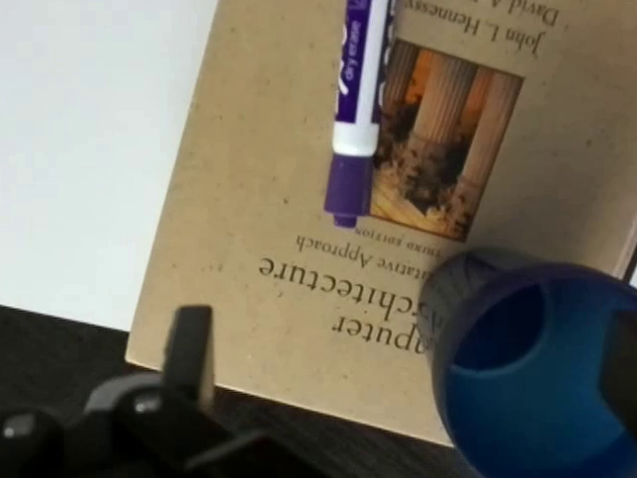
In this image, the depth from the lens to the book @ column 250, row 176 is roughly 11.3 inches.
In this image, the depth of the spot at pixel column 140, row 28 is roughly 14.2 inches.
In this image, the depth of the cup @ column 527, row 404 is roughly 10.1 inches.
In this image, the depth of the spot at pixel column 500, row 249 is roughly 11.4 inches.
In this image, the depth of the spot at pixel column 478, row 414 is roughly 10.0 inches.
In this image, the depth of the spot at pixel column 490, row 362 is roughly 10.9 inches.
